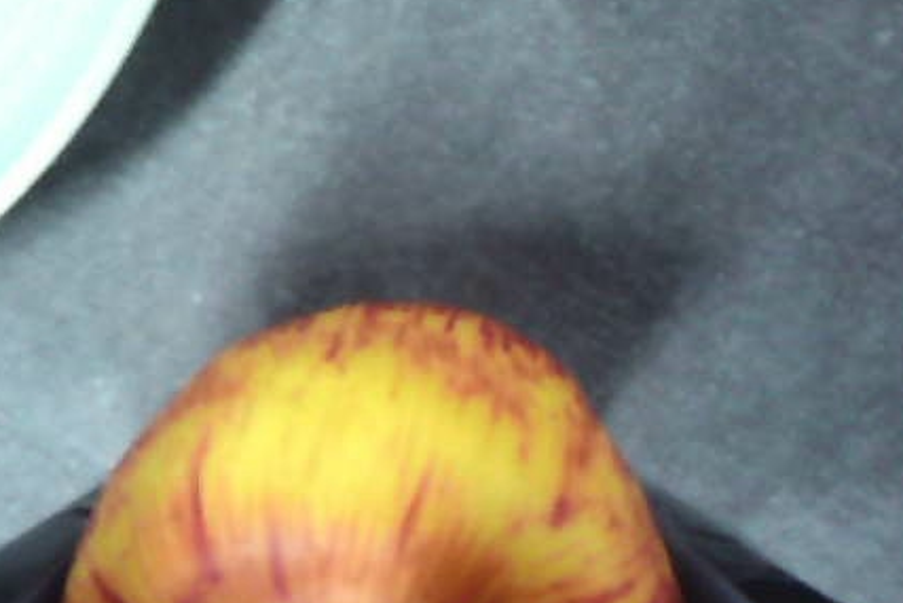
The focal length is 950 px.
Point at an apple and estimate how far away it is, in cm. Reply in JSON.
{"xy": [381, 536], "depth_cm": 8.3}
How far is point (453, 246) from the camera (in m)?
0.141
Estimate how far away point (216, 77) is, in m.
0.139
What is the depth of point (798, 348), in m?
0.141
